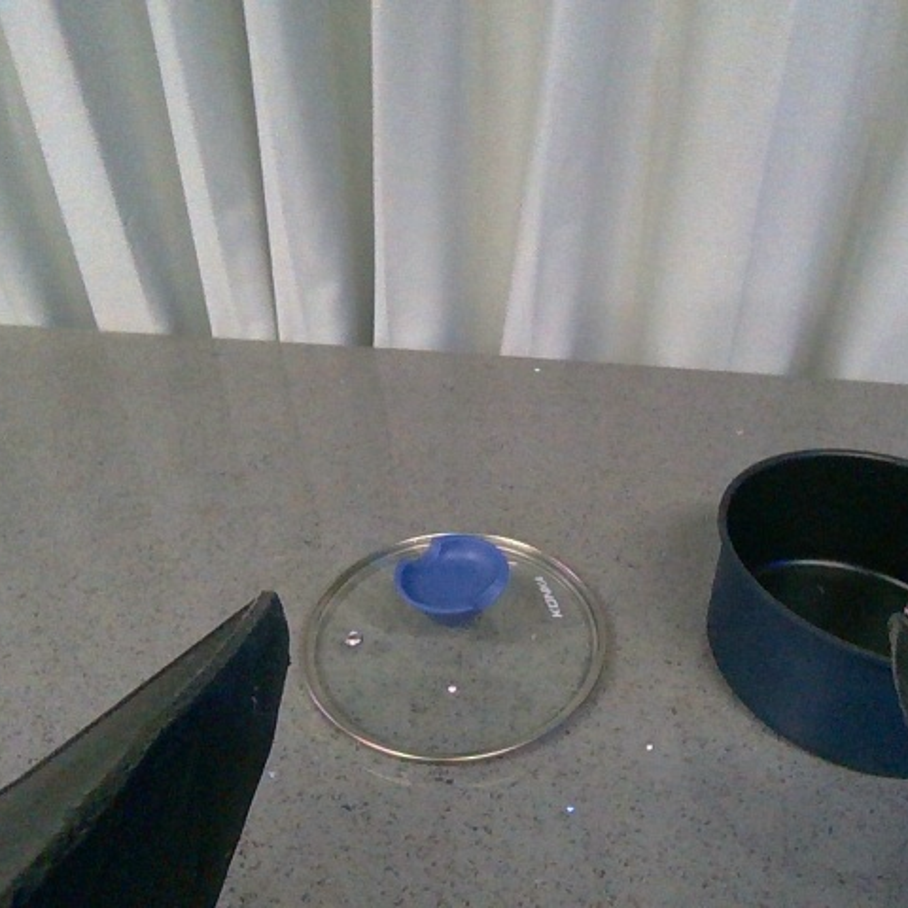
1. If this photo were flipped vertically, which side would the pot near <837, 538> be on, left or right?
right
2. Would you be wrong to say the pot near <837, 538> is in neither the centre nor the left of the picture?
no
